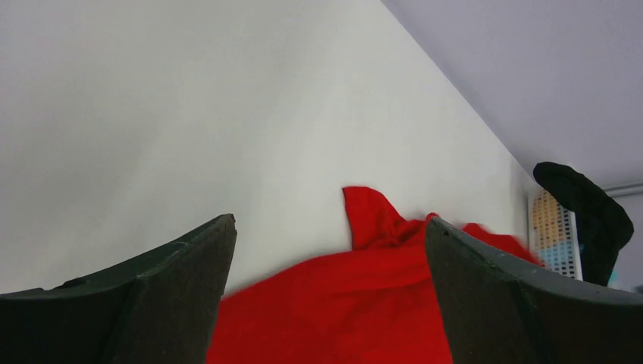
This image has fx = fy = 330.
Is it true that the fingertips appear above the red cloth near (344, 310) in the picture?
yes
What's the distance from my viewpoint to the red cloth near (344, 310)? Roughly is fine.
roughly 0.35 m
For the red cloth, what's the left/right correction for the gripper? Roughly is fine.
right: 0.02 m
